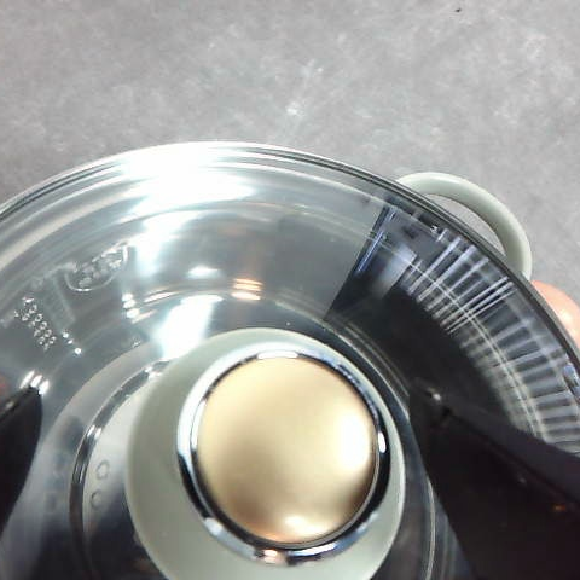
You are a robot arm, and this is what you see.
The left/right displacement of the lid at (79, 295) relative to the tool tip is 6 cm left.
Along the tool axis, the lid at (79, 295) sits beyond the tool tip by 9 cm.
